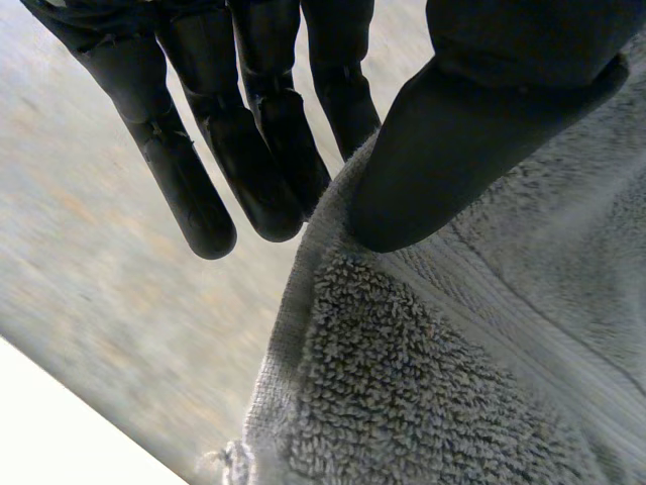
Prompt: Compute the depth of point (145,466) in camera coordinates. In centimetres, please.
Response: 61.3 centimetres.

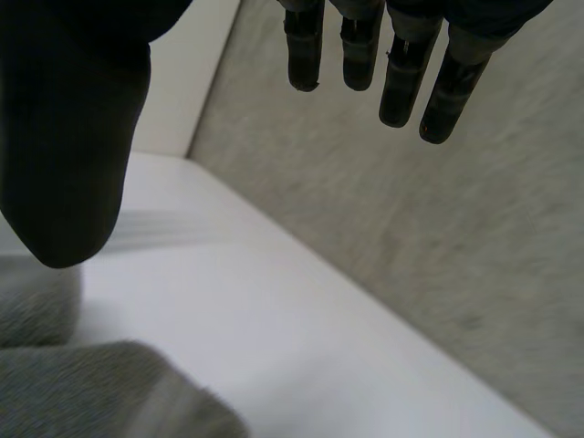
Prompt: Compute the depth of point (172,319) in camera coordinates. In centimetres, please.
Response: 41.4 centimetres.

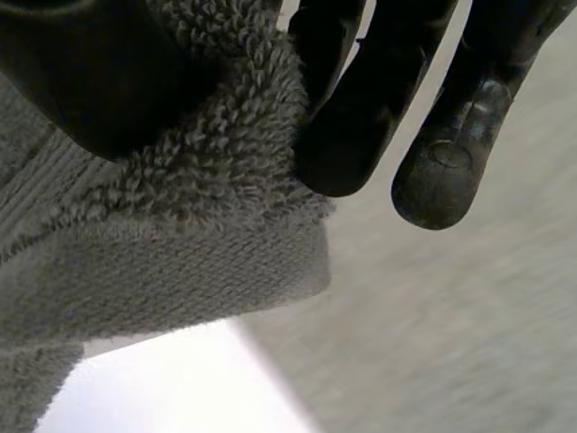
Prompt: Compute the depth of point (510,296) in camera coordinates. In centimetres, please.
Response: 66.1 centimetres.

